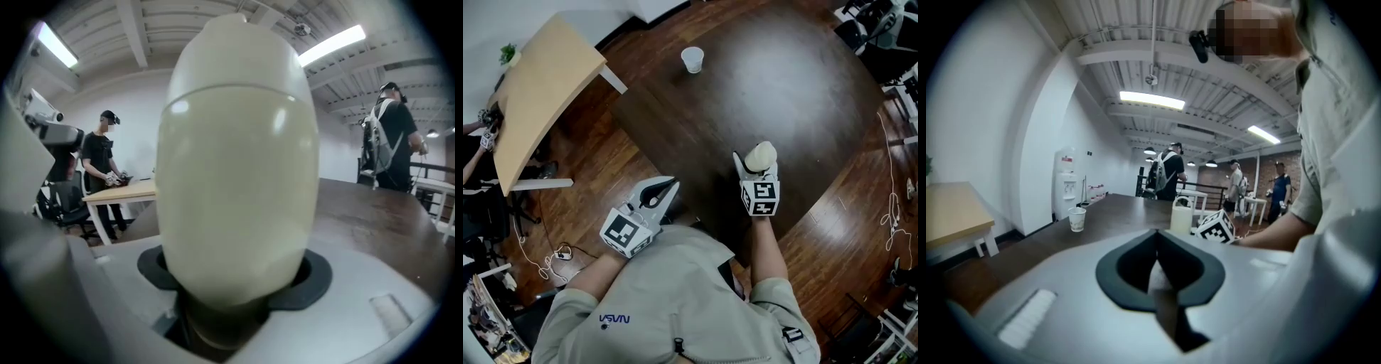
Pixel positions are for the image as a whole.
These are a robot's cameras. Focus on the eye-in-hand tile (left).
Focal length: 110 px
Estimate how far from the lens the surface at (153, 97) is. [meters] 1.171 m
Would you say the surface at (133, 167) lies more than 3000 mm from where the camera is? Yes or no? no
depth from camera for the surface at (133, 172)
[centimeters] 129.8 cm
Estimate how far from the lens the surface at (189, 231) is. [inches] 1.8 in
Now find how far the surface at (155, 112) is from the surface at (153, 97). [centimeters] 26.5 cm
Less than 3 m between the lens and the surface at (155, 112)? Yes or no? yes
